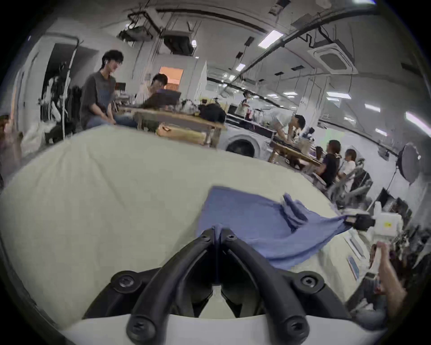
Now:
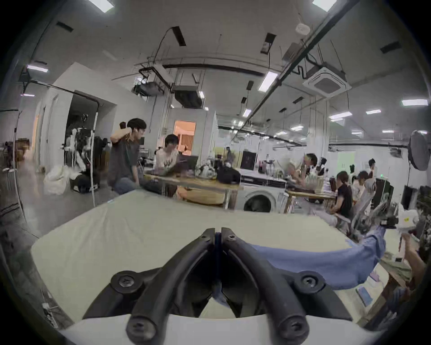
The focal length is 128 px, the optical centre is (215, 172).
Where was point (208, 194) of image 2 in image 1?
[188, 136]
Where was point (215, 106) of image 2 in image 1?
[206, 57]
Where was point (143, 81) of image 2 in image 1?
[131, 26]
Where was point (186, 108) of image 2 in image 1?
[175, 54]
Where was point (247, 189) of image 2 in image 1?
[232, 130]
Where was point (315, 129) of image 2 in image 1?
[308, 100]
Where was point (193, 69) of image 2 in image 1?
[189, 16]
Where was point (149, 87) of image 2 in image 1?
[137, 32]
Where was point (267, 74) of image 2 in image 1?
[271, 31]
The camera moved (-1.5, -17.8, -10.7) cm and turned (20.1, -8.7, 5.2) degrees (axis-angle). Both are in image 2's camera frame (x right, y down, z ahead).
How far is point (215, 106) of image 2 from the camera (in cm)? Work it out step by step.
Same point in image 1: (206, 57)
Lens distortion: too large to triangulate
Estimated depth ≈ 758.2 cm
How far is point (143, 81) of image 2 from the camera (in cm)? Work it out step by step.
Same point in image 1: (131, 26)
Lens distortion: too large to triangulate
Estimated depth ≈ 378.0 cm
